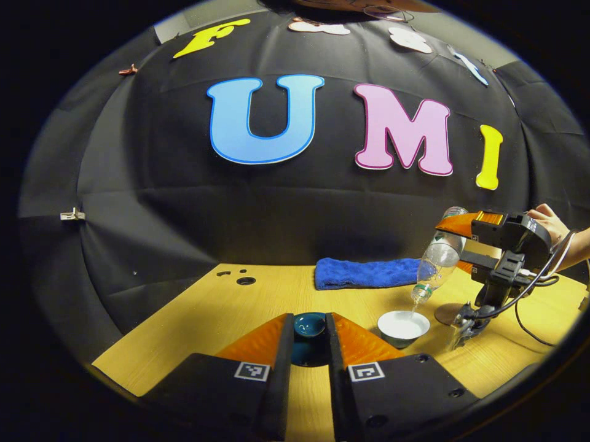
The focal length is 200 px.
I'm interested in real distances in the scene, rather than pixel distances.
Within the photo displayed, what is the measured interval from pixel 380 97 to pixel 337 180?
32.5 centimetres

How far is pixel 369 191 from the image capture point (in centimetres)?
50.7

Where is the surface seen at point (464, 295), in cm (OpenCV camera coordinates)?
(40.3, 20.0, 30.3)

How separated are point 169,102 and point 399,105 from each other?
0.71m

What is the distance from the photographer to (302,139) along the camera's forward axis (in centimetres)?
46.5

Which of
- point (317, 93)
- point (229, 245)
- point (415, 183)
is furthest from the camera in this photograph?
point (229, 245)

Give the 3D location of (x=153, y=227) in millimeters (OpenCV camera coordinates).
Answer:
(-454, 20, 511)

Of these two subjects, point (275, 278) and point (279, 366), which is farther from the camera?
point (275, 278)

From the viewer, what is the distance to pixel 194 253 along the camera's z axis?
57.2cm

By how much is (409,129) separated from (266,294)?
63.8 centimetres

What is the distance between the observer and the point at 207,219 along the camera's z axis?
21.11 inches

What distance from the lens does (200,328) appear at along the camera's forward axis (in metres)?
0.27

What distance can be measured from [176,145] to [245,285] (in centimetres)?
49.3

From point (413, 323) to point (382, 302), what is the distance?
0.490 ft

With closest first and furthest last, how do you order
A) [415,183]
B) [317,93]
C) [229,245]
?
[317,93], [415,183], [229,245]

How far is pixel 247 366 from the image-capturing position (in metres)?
0.06

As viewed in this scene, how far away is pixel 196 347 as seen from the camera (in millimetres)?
213

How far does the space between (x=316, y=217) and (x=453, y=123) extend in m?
0.61

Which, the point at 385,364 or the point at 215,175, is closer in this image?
the point at 385,364

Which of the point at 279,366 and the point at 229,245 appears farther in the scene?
the point at 229,245

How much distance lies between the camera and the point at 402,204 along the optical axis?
0.51 metres

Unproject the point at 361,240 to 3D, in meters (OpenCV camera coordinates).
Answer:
(0.199, 0.065, 0.559)

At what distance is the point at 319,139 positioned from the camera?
47.0 centimetres
